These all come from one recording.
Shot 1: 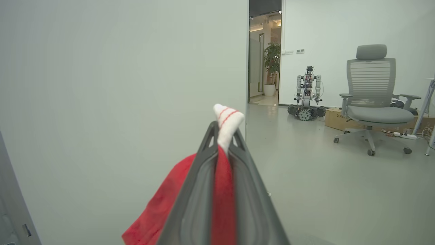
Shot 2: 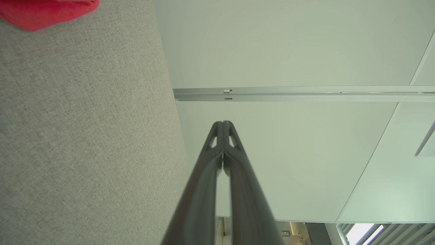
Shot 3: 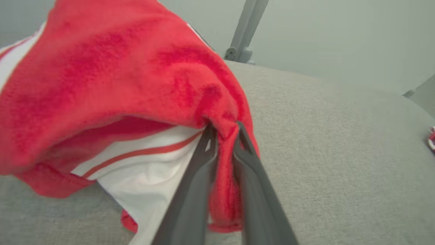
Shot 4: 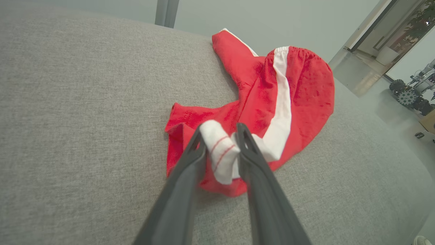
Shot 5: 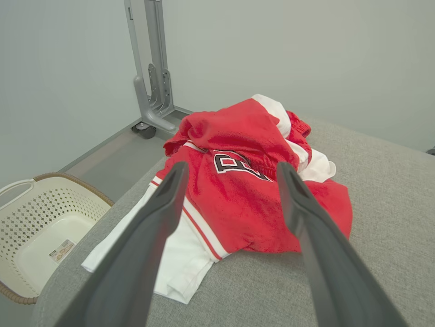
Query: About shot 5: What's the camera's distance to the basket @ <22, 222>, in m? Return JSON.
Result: {"answer_m": 0.51}
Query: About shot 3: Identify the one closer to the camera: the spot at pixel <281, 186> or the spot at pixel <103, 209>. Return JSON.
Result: {"answer": "spot at pixel <103, 209>"}
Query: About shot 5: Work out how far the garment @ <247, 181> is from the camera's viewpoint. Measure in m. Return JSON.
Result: {"answer_m": 0.22}
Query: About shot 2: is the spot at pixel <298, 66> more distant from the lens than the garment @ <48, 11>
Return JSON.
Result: {"answer": true}
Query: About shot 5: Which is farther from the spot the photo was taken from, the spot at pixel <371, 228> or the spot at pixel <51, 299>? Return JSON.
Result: {"answer": "spot at pixel <371, 228>"}
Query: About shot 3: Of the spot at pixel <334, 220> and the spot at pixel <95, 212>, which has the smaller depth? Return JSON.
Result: {"answer": "spot at pixel <95, 212>"}
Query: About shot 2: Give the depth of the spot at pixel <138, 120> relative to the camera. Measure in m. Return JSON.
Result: {"answer_m": 0.25}
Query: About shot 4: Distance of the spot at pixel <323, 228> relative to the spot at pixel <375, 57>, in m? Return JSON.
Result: {"answer_m": 4.59}
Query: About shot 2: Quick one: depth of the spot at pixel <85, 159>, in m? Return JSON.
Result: {"answer_m": 0.16}
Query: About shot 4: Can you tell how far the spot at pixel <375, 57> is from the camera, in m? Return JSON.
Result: {"answer_m": 3.34}
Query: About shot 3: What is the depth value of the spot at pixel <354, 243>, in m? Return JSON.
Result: {"answer_m": 0.19}
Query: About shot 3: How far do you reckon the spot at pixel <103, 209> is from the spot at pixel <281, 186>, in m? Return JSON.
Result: {"answer_m": 0.17}
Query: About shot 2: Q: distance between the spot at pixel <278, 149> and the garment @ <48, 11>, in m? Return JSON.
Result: {"answer_m": 0.81}
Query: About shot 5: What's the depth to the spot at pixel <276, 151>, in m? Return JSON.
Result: {"answer_m": 0.23}
